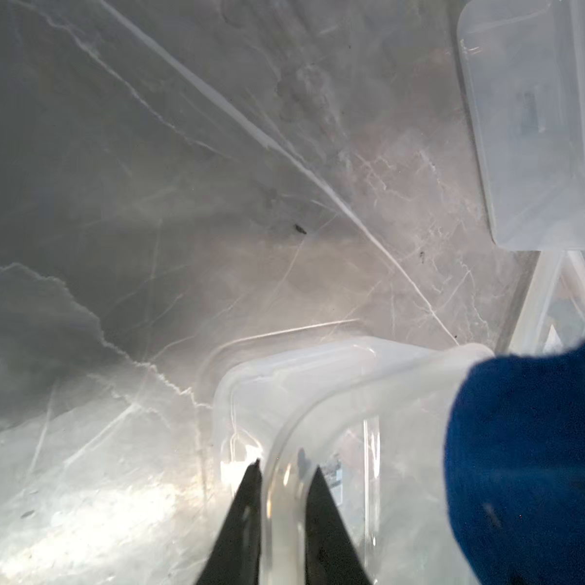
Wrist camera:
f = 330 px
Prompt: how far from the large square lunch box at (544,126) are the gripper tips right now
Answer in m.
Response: 0.228 m

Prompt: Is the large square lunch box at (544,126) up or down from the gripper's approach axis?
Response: up

